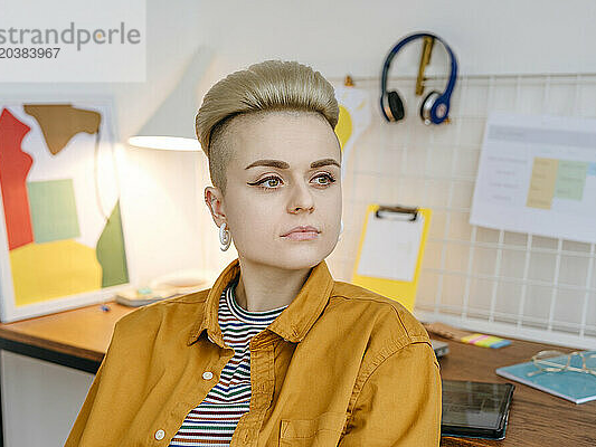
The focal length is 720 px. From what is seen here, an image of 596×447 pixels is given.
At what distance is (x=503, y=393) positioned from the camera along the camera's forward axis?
4.11 ft

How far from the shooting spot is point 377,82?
189cm

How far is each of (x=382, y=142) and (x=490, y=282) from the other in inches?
17.9

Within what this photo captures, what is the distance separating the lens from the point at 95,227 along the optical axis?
1930 millimetres

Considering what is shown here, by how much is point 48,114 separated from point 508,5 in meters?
1.15

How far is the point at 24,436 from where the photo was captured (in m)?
1.94

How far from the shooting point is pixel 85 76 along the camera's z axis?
191 centimetres

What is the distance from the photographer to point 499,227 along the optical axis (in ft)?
5.57

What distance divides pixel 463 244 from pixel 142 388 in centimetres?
93

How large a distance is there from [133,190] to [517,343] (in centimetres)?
112

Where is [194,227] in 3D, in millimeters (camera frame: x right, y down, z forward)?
(-326, 12, 2275)

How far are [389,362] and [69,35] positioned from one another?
4.31 ft

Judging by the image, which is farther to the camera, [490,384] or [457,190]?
[457,190]

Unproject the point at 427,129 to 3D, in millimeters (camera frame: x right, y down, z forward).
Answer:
(329, -240, 1826)

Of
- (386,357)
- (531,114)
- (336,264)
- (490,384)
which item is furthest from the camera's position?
(336,264)

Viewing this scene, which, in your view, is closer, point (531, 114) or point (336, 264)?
point (531, 114)

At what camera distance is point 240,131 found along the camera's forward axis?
3.64 ft

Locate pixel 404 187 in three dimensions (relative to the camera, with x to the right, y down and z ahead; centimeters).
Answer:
(28, -9, 188)

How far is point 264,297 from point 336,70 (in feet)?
3.14

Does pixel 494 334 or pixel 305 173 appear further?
pixel 494 334

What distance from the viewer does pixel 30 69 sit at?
1815 millimetres

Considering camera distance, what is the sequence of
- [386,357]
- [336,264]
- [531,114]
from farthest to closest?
[336,264] > [531,114] > [386,357]

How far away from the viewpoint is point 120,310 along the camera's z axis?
1.91 m
